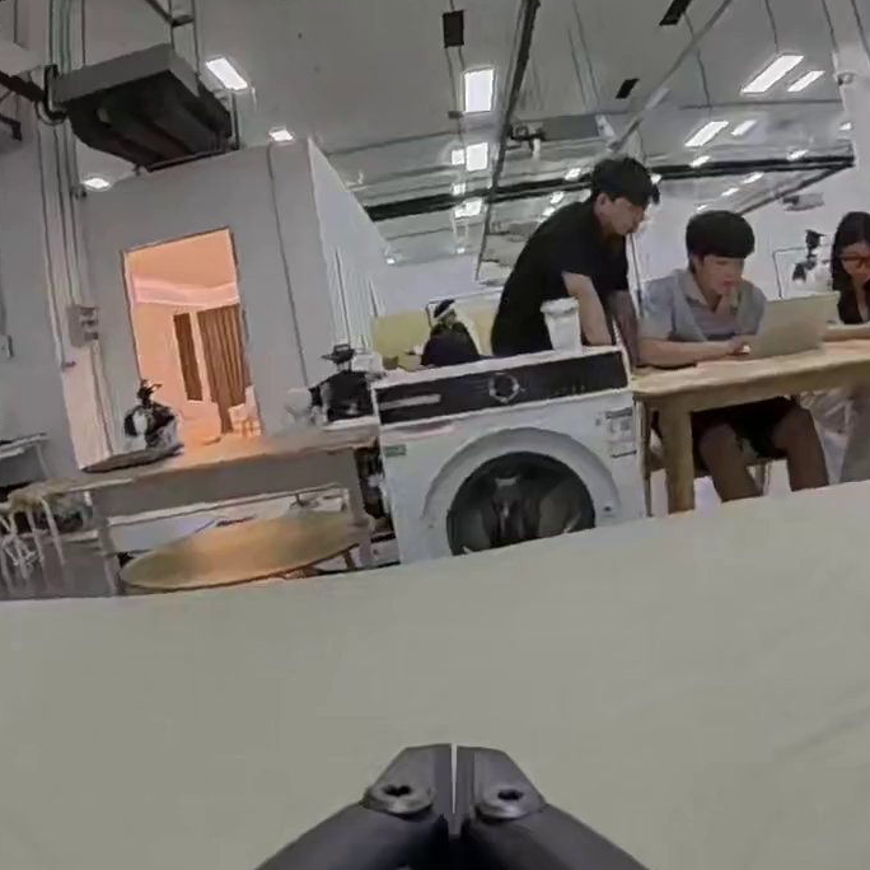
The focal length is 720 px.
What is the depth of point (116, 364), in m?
6.547
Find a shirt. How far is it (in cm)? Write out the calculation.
Pixel: (571, 243)
Endpoints: (493, 322), (610, 236)
Size in the image = sqrt((610 - 493)^2 + (322 - 236)^2) = 145 px
Real size ≈ 49.7 cm
Distance = focal length * real size / size in the image = 720 * 49.7 / 145 = 246.8 cm
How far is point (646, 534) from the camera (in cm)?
111.0
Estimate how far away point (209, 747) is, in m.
0.618
